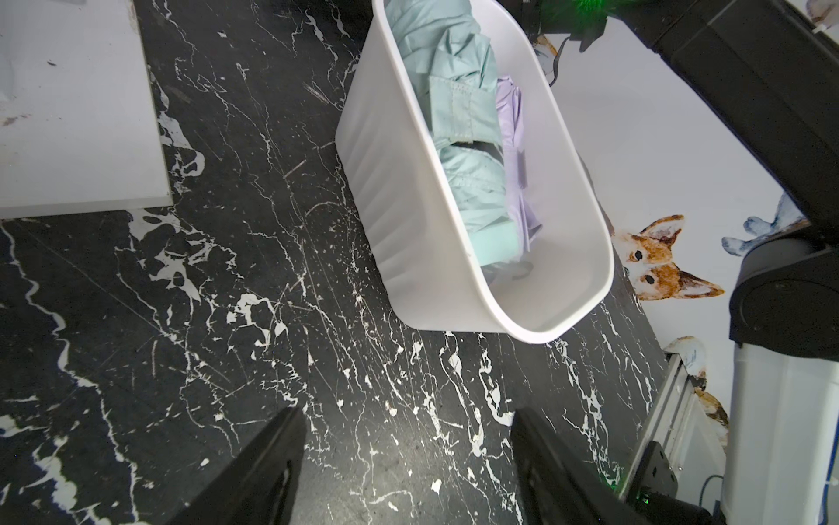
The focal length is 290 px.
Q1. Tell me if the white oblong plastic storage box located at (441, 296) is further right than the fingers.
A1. Yes

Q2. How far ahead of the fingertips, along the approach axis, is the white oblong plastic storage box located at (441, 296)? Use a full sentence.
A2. The along-axis distance from the fingertips to the white oblong plastic storage box located at (441, 296) works out to 10.2 cm.

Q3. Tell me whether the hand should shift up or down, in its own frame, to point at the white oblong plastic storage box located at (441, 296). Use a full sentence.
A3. In the gripper's own frame, the vertical direction toward the white oblong plastic storage box located at (441, 296) is down.

